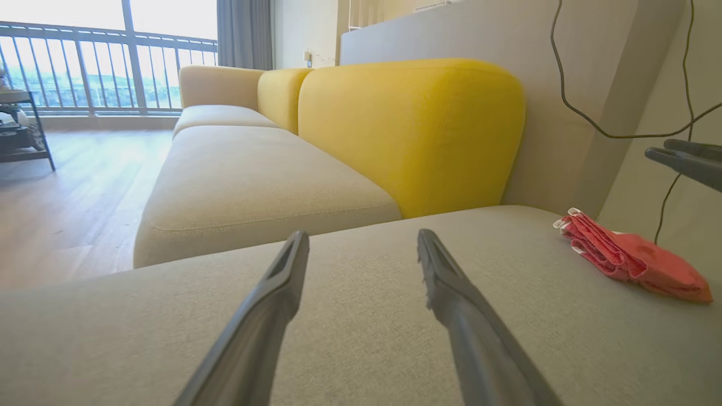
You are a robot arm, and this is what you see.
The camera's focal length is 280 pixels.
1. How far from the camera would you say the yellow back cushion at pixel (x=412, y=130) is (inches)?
25.3 in.
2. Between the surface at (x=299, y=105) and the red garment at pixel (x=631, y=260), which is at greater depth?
The surface at (x=299, y=105).
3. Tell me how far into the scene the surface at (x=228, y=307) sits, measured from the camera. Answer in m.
0.262 m.
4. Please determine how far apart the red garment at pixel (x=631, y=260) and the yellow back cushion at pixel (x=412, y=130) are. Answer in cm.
44.5 cm.
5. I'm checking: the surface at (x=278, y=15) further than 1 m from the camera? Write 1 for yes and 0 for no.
1
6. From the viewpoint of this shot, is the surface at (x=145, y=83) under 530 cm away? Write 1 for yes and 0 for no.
1
